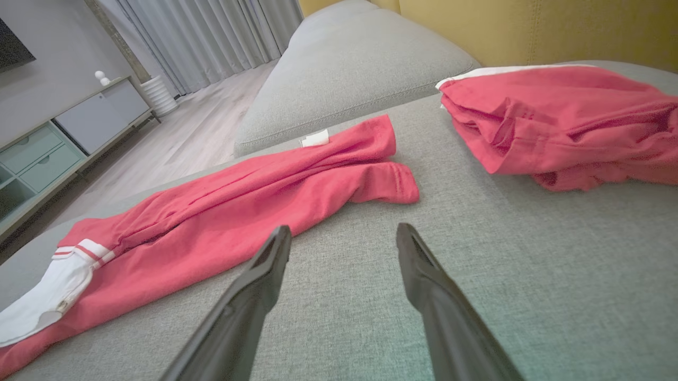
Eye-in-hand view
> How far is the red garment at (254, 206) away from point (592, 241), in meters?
roughly 0.230 meters
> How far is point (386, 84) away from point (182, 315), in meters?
roughly 0.485 meters
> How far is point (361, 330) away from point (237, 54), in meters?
roughly 3.854 meters
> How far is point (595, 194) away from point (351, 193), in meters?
roughly 0.158 meters
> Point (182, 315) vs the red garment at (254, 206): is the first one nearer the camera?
yes
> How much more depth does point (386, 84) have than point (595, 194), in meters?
roughly 0.335 meters
